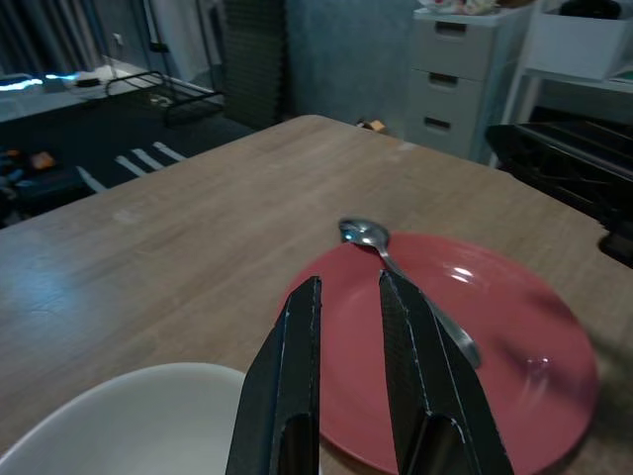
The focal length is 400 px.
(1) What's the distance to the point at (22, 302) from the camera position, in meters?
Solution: The point at (22, 302) sits about 0.333 m away.
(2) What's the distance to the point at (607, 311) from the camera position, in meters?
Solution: The point at (607, 311) sits about 0.306 m away.
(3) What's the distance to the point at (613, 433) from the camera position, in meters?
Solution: The point at (613, 433) sits about 0.228 m away.
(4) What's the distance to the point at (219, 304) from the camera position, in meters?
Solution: The point at (219, 304) sits about 0.321 m away.
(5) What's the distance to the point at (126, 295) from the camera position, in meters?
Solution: The point at (126, 295) sits about 0.335 m away.
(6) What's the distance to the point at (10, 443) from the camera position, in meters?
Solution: The point at (10, 443) sits about 0.232 m away.
